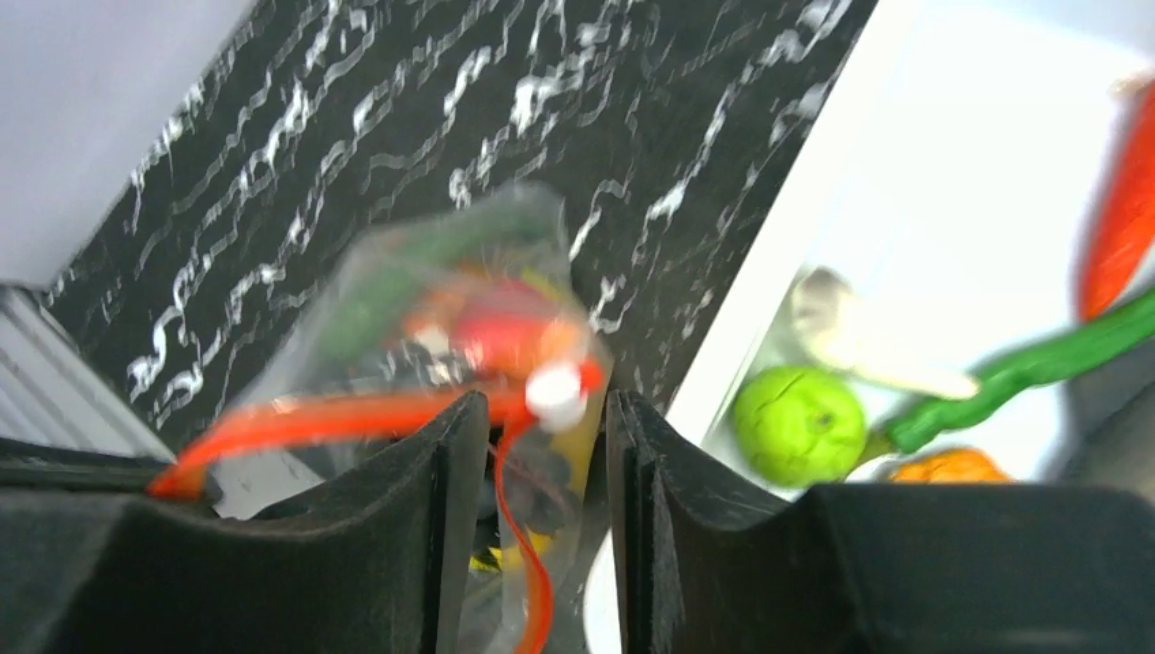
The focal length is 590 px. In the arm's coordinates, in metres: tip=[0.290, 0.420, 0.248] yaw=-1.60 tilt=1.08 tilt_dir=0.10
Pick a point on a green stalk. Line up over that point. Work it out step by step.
Green stalk: at (1035, 365)
Spot straight below the gripper: (645, 426)
Gap right in the picture ~ 0.209 m
Gap up in the picture ~ 0.027 m
Picture right, in the arm's axes = (cos(yaw), sin(yaw)) = (cos(-1.60), sin(-1.60)) = (-0.029, -1.000)
Picture up, in the arm's axes = (-sin(yaw), cos(yaw)) = (1.000, -0.029)
Move = gap right * picture right + gap up * picture up = 0.209 * (-0.029, -1.000) + 0.027 * (1.000, -0.029) = (0.021, -0.210) m
New position = tip + move = (0.290, 0.420) + (0.021, -0.210) = (0.311, 0.210) m
Distance to move = sqrt(0.021**2 + (-0.210)**2) = 0.211 m
Already lined up (within 0.02 m)? 0.211 >= 0.02, so no
